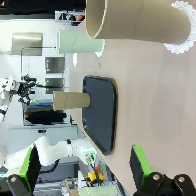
> What's the spatial distance between point (22, 42) and the tan cup @ (136, 18)? (Unit: meters)
4.27 metres
> Say the depth of the tan cup @ (136, 18). (Unit: meters)
0.20 metres
> What's the range from the camera to point (42, 182)? (Unit: meters)
4.72 metres
> Please give distance of point (53, 135) from point (47, 17). (Unit: meters)
3.14 metres
> Distance, point (26, 25) to point (26, 93)? (Unit: meters)
3.70 metres
